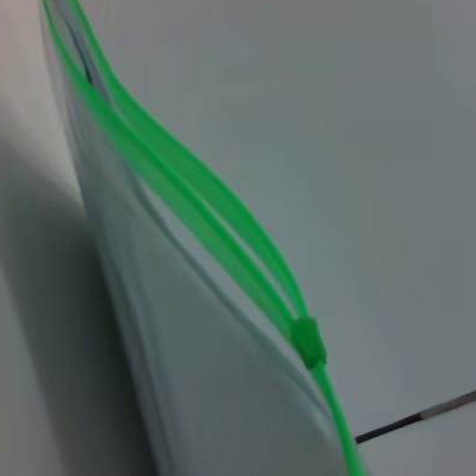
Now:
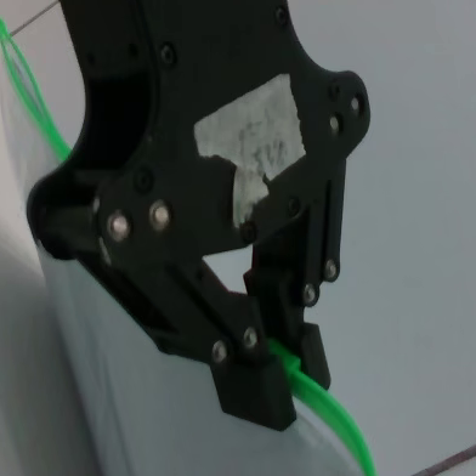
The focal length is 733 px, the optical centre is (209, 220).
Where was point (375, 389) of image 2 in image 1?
[396, 326]
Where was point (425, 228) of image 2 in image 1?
[459, 173]
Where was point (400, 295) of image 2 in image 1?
[428, 237]
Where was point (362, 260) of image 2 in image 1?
[393, 200]
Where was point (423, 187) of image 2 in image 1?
[460, 132]
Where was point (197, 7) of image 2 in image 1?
out of view
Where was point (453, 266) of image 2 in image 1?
out of view
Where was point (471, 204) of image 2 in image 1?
out of view
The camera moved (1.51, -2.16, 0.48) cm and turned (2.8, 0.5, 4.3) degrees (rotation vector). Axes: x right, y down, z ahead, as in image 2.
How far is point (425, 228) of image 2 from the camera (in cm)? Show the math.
Match in image 1: (459, 173)
Lens distortion: small
Corrected for the turn = (459, 173) rotated by (-2.8, -0.5, -4.3) degrees = (448, 191)
Shift in y = 191 - 228 = -37 px
Pixels from centre = 191 - 220 = -29 px
Depth = (focal length · move down - pixels from centre · move ahead) / shift = (733 · (-2.16) - (-29) · 0.48) / (-37) = (-1583.28 - (-13.92)) / (-37) = -1569.36 / (-37) = 42.4 cm
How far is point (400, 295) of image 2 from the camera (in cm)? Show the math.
Match in image 1: (428, 237)
Lens distortion: small
Corrected for the turn = (428, 237) rotated by (-2.8, -0.5, -4.3) degrees = (423, 257)
Shift in y = 257 - 295 = -38 px
Pixels from centre = 257 - 220 = 37 px
Depth = (focal length · move down - pixels from centre · move ahead) / shift = (733 · (-2.16) - 37 · 0.48) / (-38) = (-1583.28 - 17.76) / (-38) = -1601.04 / (-38) = 42.1 cm
